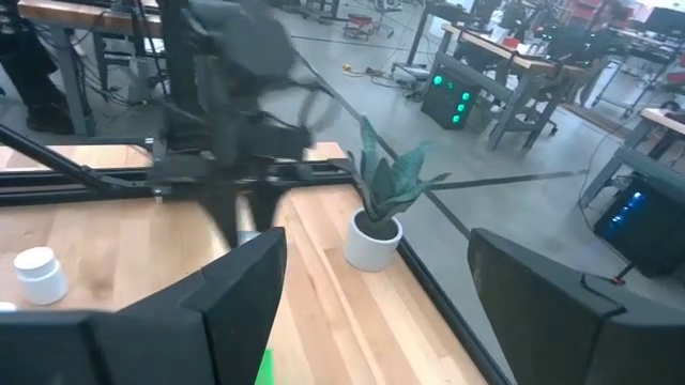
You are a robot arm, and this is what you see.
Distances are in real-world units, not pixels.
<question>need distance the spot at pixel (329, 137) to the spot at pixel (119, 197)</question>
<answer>2.30 meters</answer>
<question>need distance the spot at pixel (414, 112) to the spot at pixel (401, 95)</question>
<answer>0.49 meters</answer>
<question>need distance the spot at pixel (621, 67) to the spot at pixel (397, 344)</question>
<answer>5.38 meters</answer>
